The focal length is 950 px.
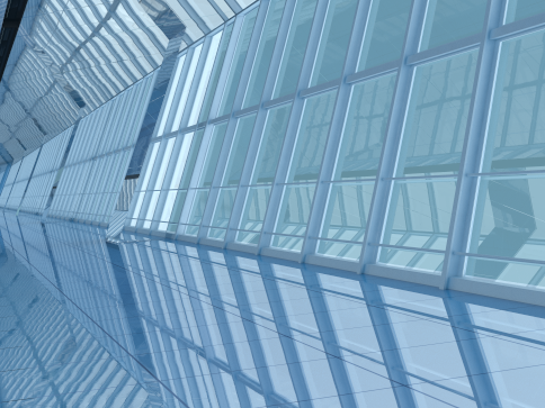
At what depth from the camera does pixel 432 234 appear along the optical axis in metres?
33.3

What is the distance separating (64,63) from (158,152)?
3740 mm

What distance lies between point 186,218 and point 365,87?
13.4 m

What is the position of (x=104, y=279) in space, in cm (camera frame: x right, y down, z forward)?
(-195, 78, 1247)

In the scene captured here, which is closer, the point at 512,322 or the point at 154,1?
the point at 512,322

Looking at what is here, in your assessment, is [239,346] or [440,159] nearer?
[239,346]

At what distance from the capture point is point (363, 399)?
16.3 feet

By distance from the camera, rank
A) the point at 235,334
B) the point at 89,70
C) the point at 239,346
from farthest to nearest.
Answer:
the point at 89,70 → the point at 235,334 → the point at 239,346

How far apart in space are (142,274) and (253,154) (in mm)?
4536

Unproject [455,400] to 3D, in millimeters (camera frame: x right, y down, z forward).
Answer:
(831, 837, 4783)

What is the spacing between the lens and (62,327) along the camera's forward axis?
27.4 feet

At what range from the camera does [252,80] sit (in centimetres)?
3468

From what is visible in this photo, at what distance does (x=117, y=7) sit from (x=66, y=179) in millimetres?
23860

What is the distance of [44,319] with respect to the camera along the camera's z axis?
894 cm

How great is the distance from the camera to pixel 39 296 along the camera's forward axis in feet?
36.0

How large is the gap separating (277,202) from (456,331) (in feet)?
27.1

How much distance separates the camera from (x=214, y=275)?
11.9 metres

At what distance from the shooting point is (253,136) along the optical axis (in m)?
16.8

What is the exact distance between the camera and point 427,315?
7.51m

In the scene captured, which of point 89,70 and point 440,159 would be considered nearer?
point 89,70

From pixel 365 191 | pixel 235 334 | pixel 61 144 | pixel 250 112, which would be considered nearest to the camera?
pixel 235 334

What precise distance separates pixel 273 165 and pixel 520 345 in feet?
84.8

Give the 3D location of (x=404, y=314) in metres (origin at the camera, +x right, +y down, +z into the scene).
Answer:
(0.98, 0.77, 7.65)
